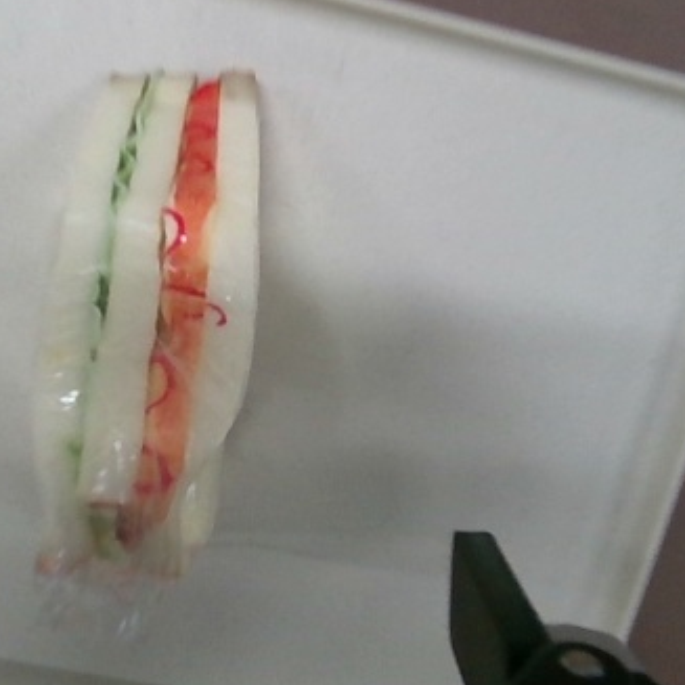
To bring the tool in line with the tray at x=516, y=225, nudge it right.
Along the camera's viewing axis, the tray at x=516, y=225 is 269 millimeters out.
